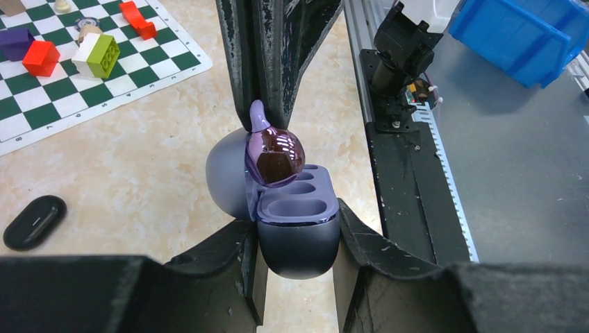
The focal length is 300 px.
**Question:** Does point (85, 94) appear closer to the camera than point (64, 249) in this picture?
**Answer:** nope

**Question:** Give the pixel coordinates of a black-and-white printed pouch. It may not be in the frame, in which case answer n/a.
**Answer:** n/a

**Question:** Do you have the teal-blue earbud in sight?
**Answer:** nope

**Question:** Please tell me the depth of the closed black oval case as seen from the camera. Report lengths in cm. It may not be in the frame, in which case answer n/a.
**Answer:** 33.4 cm

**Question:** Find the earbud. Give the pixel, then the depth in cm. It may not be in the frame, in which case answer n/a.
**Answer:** (276, 156), 9.0 cm

